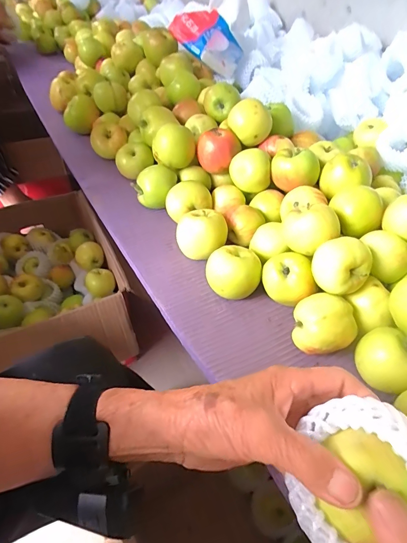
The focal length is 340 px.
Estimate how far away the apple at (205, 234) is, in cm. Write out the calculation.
Edges: (175, 234), (227, 234)
True size ≈ 7.0 cm
Apparent size = 227 - 175 = 52 px
Depth = focal length · true size / apparent size = 340 · 7.0 / 52 = 45.8 cm
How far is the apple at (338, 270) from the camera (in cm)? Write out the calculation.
Edges: (311, 265), (372, 265)
True size ≈ 6.4 cm
Apparent size = 372 - 311 = 61 px
Depth = focal length · true size / apparent size = 340 · 6.4 / 61 = 35.7 cm
